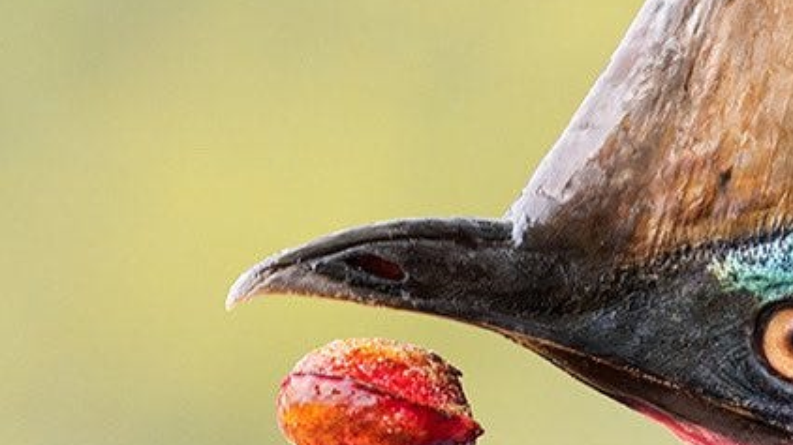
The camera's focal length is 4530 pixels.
How far is the red fruit @ (x=378, y=412) from me, looking through this camera in metres? No need to be exact.
1.00 meters
